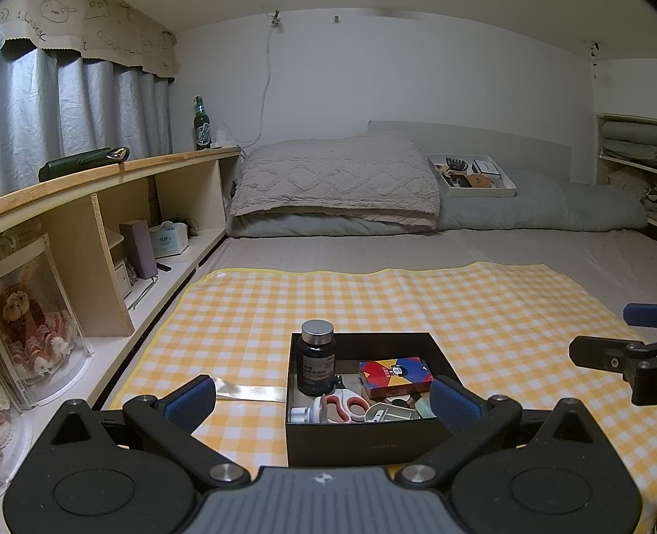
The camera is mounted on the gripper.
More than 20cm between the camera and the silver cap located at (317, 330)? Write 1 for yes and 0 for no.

1

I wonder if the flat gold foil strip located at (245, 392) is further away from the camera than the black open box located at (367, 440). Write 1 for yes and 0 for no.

1

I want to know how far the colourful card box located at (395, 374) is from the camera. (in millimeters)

The camera is 418mm from the colourful card box located at (395, 374).

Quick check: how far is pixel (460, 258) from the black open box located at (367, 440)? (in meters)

Roughly 0.753m in a straight line.

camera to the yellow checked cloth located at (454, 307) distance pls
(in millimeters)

The depth is 652mm.

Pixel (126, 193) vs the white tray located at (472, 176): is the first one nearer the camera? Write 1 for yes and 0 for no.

1

